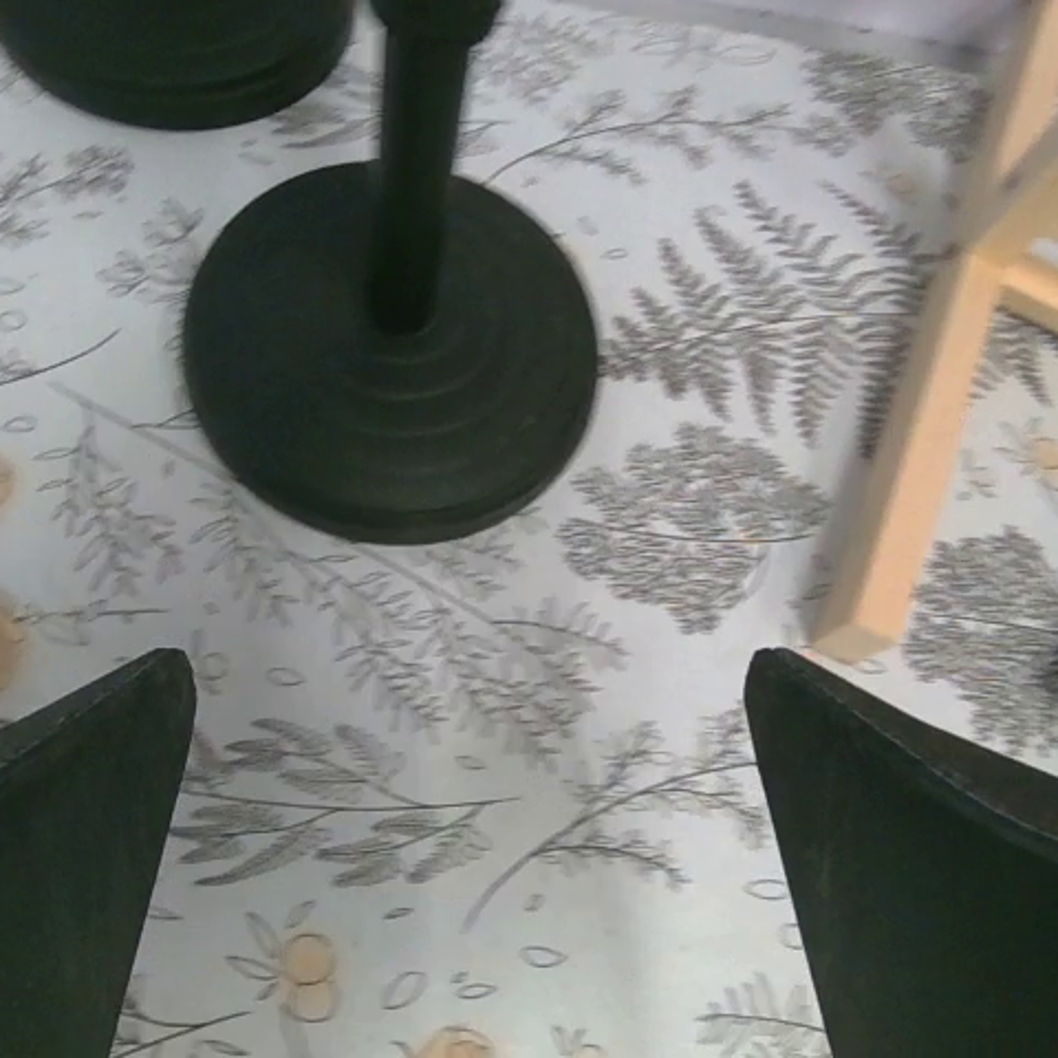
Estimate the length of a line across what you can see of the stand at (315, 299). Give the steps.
Physical span ≈ 10.0 cm
Endpoints: (187, 338), (544, 231)
Span in pixels = √((544 - 187)² + (338 - 231)²) = 373 px
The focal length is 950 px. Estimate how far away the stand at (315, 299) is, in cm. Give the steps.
Distance = focal length · physical span / span in pixels = 950 · 10.0 / 373 = 25.5 cm
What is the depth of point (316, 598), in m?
0.228
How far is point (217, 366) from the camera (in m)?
0.231
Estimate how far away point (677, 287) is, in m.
0.278
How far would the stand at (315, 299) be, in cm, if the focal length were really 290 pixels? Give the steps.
Distance = focal length · physical span / span in pixels = 290 · 10.0 / 373 = 7.8 cm
